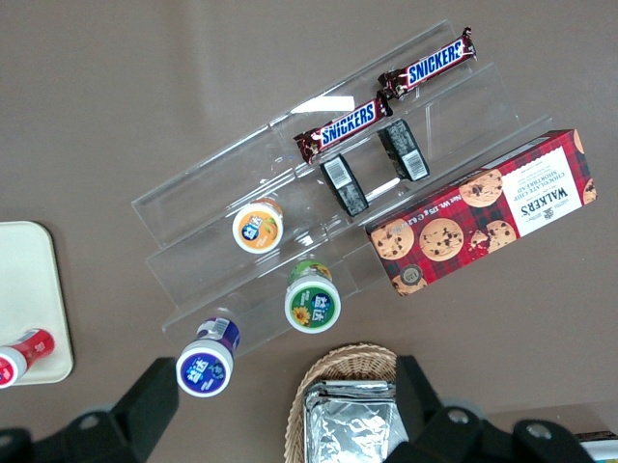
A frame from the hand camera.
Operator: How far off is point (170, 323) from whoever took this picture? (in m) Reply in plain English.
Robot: The z-distance from the camera to point (170, 323) is 0.497 m.
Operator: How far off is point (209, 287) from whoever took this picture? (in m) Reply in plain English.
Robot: The z-distance from the camera to point (209, 287) is 0.586 m.
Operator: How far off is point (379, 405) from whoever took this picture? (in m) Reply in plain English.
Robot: The z-distance from the camera to point (379, 405) is 0.563 m.
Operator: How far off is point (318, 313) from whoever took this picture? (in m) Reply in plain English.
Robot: The z-distance from the camera to point (318, 313) is 0.373 m.
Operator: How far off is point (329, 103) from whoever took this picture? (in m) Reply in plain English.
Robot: The z-distance from the camera to point (329, 103) is 0.552 m.
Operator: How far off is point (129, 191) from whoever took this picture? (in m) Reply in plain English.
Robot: The z-distance from the camera to point (129, 191) is 0.567 m.
